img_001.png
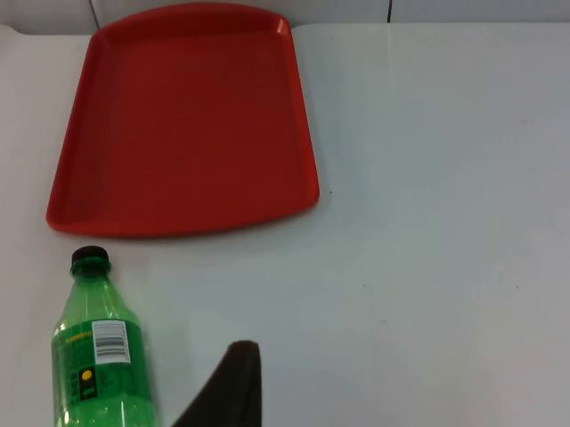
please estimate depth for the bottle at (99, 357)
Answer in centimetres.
about 37.1 centimetres
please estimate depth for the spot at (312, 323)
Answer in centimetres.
about 43.9 centimetres
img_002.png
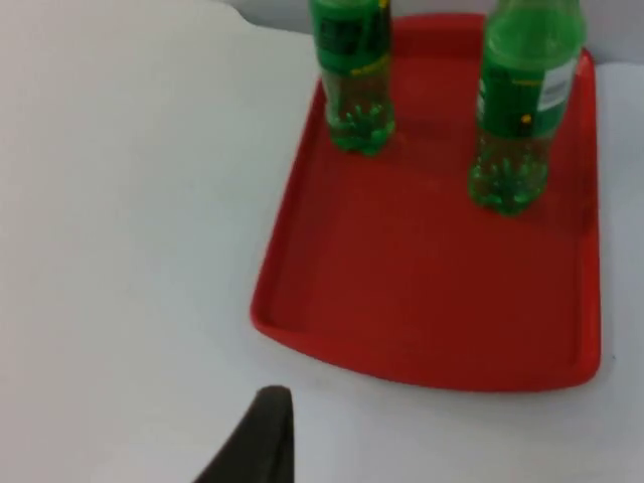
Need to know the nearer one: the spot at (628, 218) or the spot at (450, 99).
the spot at (628, 218)
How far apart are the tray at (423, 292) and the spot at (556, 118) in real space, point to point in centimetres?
about 16.0 centimetres
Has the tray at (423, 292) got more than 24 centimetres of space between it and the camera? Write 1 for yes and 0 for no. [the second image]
1
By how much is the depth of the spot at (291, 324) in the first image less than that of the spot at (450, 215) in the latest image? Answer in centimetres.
8.5 centimetres
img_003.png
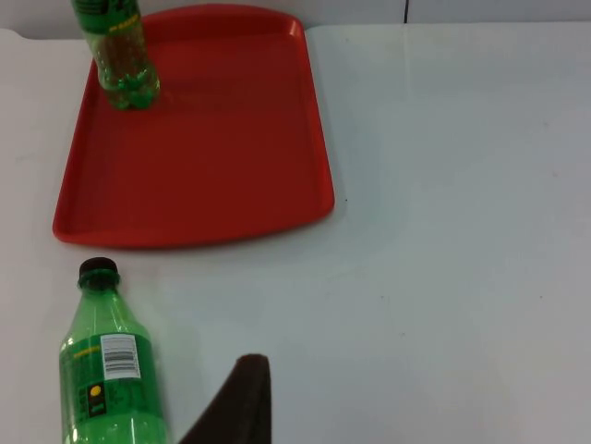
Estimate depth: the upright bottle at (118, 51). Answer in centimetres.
about 58.7 centimetres
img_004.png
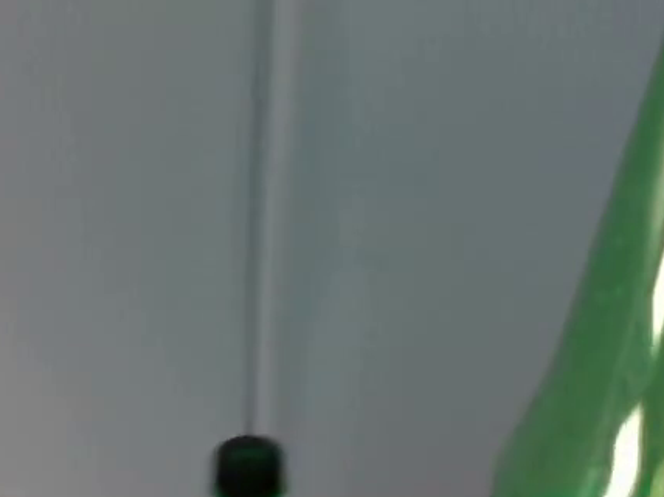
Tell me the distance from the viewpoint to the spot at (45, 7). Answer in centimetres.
about 52.5 centimetres
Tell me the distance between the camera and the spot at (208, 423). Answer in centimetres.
about 57.1 centimetres
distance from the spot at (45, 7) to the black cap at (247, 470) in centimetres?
about 29.6 centimetres
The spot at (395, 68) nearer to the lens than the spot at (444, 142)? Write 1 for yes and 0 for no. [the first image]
0
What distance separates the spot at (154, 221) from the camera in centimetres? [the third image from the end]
about 56.4 centimetres
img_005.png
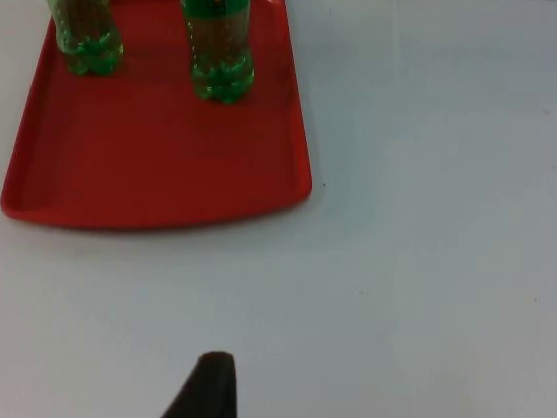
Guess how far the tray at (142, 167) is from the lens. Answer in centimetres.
about 54.8 centimetres
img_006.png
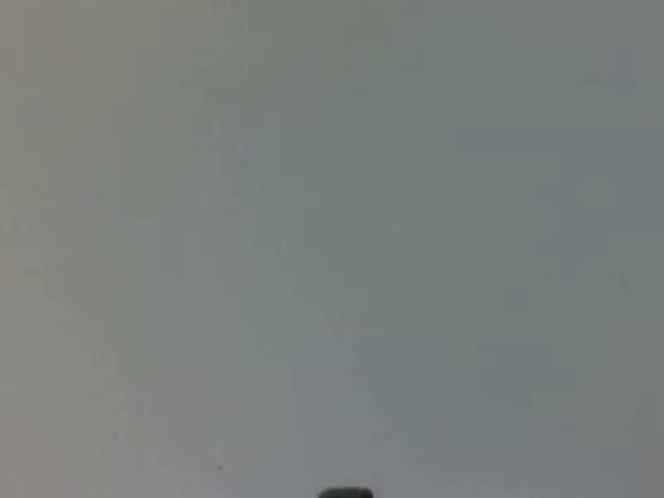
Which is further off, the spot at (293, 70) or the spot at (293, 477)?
the spot at (293, 70)
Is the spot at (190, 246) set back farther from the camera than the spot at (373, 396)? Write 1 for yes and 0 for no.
1
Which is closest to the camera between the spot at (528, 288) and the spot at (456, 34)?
the spot at (528, 288)
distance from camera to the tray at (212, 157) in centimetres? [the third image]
about 57.8 centimetres
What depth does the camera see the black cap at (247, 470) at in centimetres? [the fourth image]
about 36.3 centimetres
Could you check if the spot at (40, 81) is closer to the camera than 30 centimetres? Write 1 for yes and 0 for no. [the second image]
0
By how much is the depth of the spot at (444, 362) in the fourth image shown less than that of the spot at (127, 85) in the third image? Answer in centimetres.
11.8 centimetres
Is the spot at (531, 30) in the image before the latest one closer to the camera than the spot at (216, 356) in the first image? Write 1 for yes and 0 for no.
0
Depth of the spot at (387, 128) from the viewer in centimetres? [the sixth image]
about 58.2 centimetres
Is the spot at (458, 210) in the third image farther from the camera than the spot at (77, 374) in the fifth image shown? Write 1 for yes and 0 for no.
1
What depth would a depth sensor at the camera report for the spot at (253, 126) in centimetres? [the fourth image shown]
about 50.2 centimetres
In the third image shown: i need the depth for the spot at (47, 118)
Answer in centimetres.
about 63.6 centimetres
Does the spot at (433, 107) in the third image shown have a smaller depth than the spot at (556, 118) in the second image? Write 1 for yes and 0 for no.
0
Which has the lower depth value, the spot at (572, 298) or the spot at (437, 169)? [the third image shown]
the spot at (572, 298)
